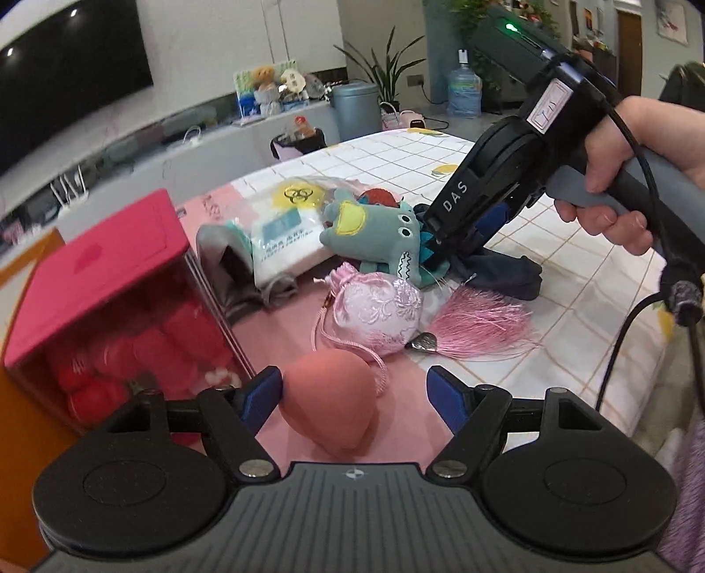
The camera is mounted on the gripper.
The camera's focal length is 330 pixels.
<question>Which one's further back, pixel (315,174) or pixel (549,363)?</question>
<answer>pixel (315,174)</answer>
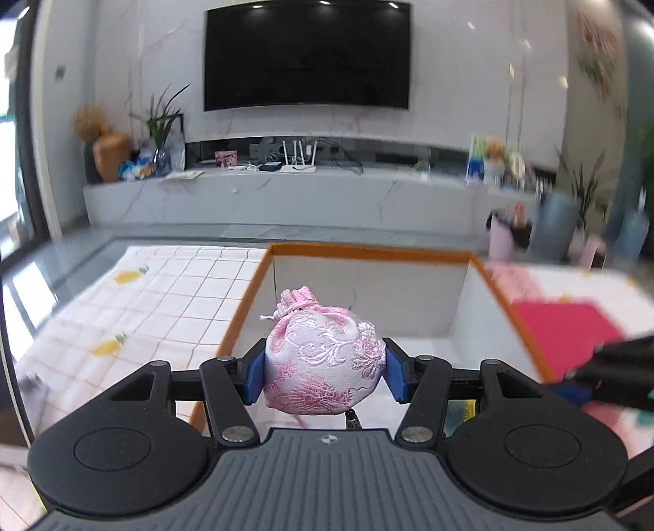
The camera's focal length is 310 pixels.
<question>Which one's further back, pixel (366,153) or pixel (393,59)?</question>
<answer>pixel (366,153)</answer>
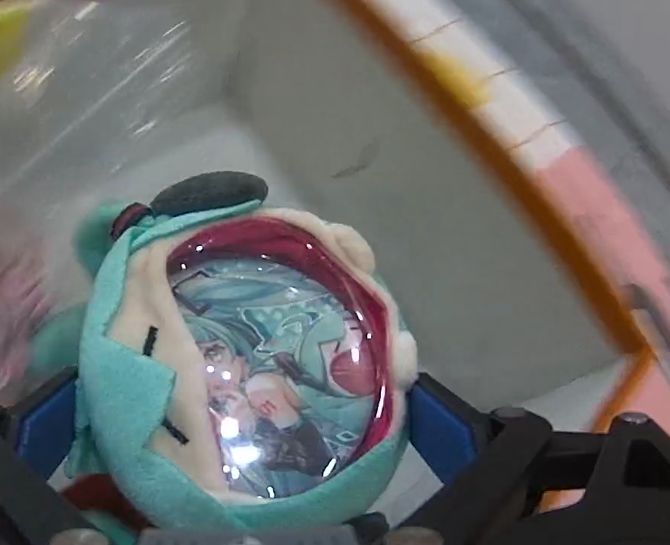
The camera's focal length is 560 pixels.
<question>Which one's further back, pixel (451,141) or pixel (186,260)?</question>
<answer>pixel (451,141)</answer>
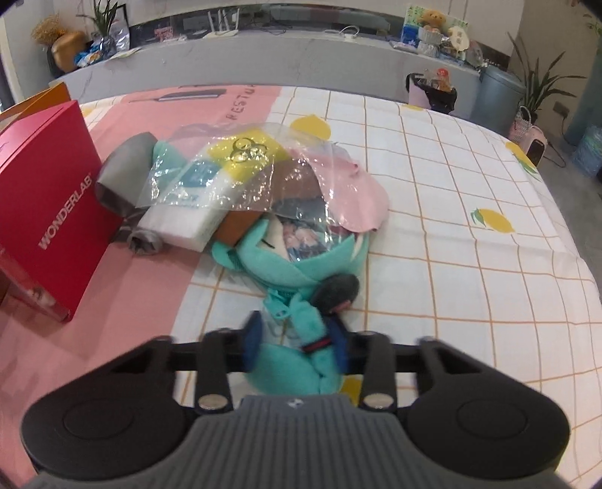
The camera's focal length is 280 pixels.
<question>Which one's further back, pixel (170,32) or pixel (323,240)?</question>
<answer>pixel (170,32)</answer>
